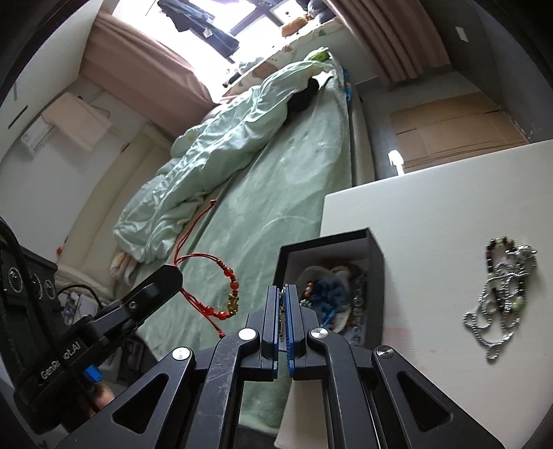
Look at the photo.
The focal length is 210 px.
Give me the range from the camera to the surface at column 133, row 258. 105.6 cm
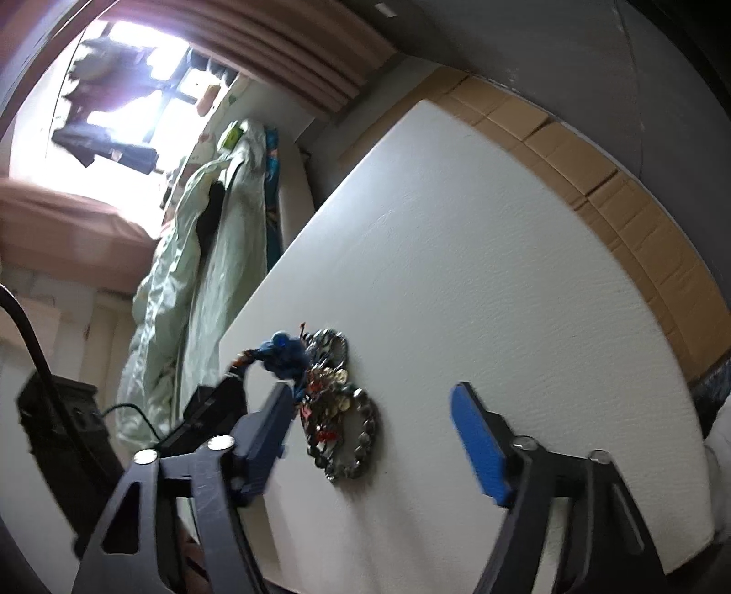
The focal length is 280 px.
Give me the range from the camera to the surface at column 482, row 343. 12.3 cm
